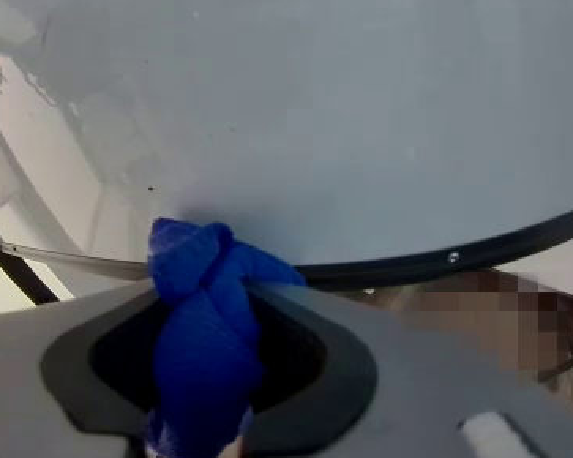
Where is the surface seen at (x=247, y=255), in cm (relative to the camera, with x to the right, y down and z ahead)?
(-1.6, 1.1, 10.4)

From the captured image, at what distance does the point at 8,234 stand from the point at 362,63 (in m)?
0.38

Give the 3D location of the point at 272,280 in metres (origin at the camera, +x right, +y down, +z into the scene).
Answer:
(-0.006, 0.023, 0.110)

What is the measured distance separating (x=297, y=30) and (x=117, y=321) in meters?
0.10

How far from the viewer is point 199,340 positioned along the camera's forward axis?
8.2cm

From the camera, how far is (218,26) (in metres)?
0.05

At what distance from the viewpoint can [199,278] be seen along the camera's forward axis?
0.09 meters

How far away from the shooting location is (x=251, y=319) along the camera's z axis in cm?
9.7

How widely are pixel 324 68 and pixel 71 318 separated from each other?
109 millimetres

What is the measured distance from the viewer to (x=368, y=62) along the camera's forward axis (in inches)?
2.40

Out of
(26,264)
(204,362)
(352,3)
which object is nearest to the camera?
(352,3)

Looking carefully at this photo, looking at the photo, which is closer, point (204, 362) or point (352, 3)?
point (352, 3)

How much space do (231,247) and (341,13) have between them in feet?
0.31

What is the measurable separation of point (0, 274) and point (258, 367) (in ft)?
1.52

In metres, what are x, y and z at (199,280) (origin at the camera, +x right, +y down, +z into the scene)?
(-0.033, 0.021, 0.092)

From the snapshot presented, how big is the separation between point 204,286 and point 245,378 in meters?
0.04

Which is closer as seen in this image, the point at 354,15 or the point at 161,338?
the point at 354,15

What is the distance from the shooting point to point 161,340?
8.2 cm

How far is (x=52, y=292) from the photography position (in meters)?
0.32

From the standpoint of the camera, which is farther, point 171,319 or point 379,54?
point 171,319

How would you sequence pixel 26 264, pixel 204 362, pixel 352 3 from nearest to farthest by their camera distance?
pixel 352 3 → pixel 204 362 → pixel 26 264

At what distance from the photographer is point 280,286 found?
0.338 feet

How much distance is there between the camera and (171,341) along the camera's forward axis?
0.267 feet
